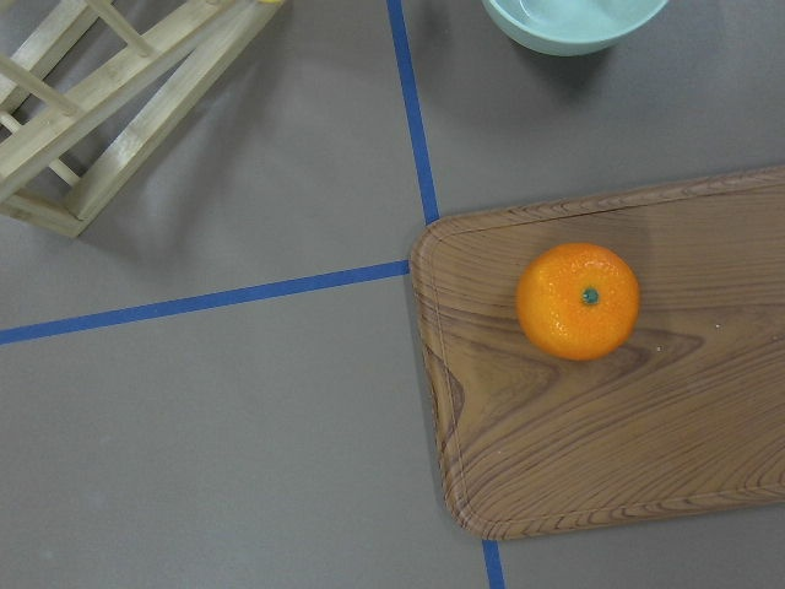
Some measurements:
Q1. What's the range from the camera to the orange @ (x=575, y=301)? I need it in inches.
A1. 13.0 inches.

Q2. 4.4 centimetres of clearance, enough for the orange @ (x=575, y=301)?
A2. No.

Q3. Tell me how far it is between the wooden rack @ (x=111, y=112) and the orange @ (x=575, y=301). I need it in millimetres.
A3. 303 millimetres.

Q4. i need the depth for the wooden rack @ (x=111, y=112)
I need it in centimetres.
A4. 35.0 centimetres.

